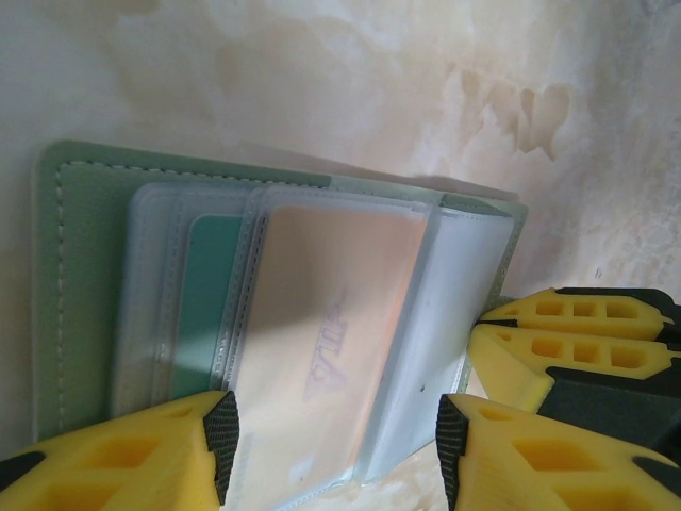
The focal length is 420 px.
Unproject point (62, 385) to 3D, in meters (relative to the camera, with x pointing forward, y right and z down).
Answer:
(0.075, -0.049, 0.023)

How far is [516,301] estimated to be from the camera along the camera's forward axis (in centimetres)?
17.2

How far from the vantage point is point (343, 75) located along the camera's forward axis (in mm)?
94

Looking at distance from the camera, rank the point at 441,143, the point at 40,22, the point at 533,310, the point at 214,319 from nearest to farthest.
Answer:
the point at 40,22, the point at 214,319, the point at 441,143, the point at 533,310

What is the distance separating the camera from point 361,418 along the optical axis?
0.435 ft

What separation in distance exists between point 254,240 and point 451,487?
6.4 centimetres

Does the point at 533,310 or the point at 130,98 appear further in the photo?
the point at 533,310

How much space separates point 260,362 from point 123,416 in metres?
0.029

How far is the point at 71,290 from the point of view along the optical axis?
0.232ft

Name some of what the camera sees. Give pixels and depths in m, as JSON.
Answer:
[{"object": "bare sleeve", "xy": [442, 309], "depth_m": 0.142}]

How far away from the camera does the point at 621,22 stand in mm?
172

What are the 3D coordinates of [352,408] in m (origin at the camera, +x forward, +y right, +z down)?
(0.127, 0.006, 0.045)

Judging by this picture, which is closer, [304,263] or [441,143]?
[304,263]

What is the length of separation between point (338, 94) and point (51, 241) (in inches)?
2.56

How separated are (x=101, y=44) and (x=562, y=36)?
151mm

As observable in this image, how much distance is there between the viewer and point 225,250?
0.263 ft

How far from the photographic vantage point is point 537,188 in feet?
0.574

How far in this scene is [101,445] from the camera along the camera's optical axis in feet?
0.223
